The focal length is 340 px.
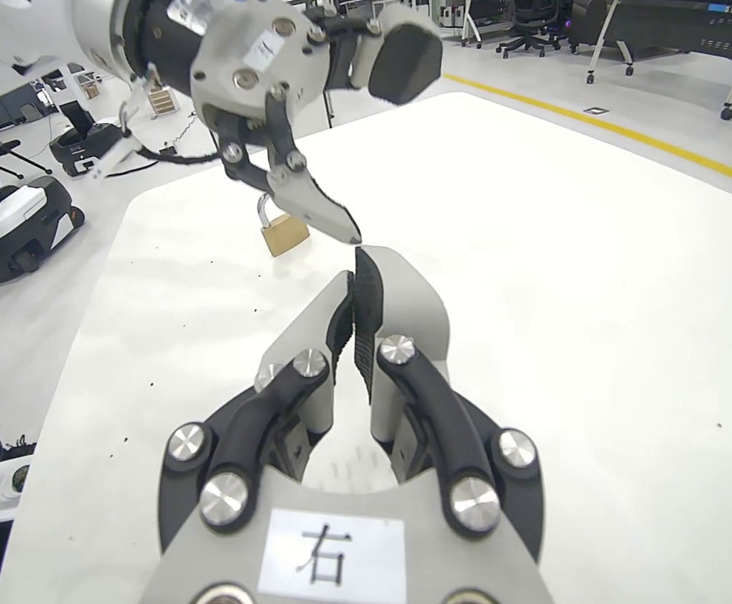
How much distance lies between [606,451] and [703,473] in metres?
0.039

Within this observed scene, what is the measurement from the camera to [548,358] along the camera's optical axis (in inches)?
8.20

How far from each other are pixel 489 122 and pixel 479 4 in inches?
206.54

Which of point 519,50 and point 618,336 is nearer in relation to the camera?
point 618,336

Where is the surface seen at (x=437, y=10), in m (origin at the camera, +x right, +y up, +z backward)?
(1.076, 4.237, -4.538)

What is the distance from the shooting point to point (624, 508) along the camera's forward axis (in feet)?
0.504

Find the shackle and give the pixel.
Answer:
(266, 208)

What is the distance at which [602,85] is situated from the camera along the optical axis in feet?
8.324

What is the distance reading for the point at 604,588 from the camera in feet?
0.446

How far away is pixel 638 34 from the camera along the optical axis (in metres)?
2.309

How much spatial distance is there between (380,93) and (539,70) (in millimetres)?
3892

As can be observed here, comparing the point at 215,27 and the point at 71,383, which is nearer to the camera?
the point at 215,27

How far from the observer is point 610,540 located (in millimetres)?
147

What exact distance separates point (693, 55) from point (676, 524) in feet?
14.606

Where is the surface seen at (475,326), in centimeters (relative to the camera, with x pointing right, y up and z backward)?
(7.3, -1.5, -23.2)

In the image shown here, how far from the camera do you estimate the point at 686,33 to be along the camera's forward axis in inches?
80.71

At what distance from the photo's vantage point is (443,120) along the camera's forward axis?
1.625 ft

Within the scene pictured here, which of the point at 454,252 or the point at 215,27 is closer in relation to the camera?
the point at 215,27
